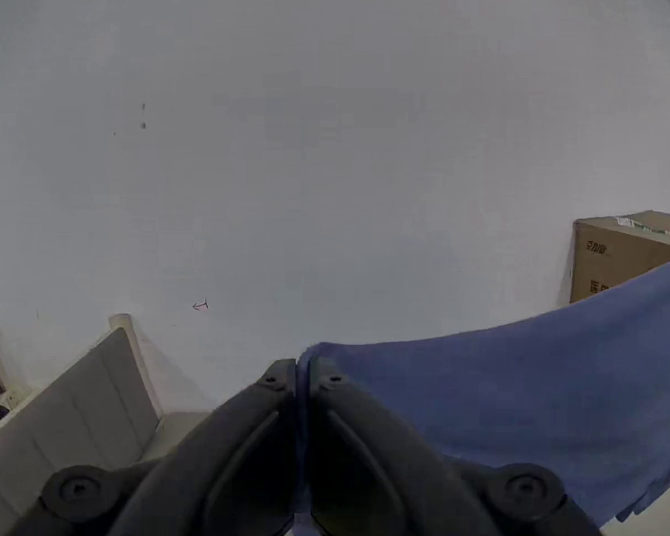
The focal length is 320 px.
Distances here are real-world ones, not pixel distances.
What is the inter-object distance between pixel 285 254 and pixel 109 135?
641 mm

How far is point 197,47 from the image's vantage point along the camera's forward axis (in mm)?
673

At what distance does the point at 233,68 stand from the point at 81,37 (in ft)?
1.909

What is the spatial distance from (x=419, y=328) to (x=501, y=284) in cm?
30.8

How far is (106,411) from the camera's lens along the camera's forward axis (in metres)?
0.650

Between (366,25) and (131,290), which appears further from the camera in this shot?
(131,290)

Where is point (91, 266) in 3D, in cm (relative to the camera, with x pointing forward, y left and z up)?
(81.1, 77.1, -1.5)

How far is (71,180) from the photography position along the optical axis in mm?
731

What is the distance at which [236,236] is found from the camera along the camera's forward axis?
2.737 feet

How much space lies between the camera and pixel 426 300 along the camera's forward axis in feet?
3.062

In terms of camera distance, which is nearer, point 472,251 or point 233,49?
point 233,49

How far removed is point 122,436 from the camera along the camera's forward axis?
682mm

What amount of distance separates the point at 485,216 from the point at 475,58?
47.4 centimetres

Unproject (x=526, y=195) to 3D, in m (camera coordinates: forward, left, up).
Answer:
(0.874, -0.608, 0.212)

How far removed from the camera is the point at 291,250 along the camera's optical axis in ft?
2.815

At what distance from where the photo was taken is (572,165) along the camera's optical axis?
860mm

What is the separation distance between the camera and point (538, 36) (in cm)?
72.3

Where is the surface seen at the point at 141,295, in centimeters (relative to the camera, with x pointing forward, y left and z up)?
(85.3, 59.0, -9.9)

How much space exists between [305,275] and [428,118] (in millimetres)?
557

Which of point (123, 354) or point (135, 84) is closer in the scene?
point (135, 84)

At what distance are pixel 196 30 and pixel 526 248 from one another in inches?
47.47
